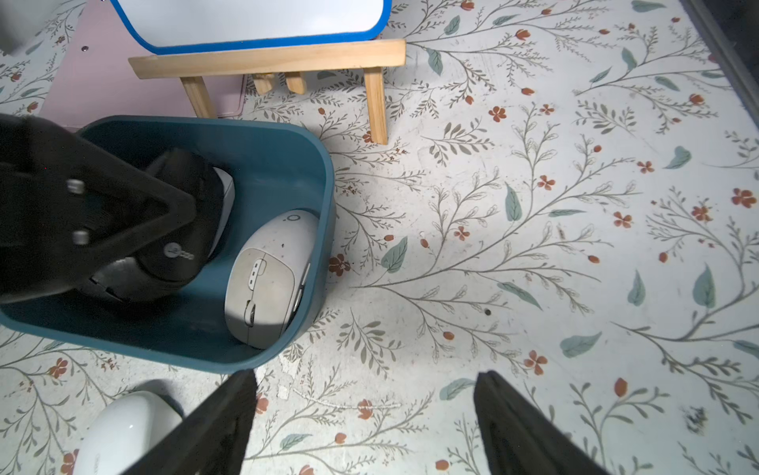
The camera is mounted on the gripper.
### teleop check: sideways distance from claw to the ribbed white mouse @ (x=272, y=263)?
7.1 centimeters to the left

### In this picture, how far from the camera is the ribbed white mouse @ (x=272, y=263)?
19.6 centimeters

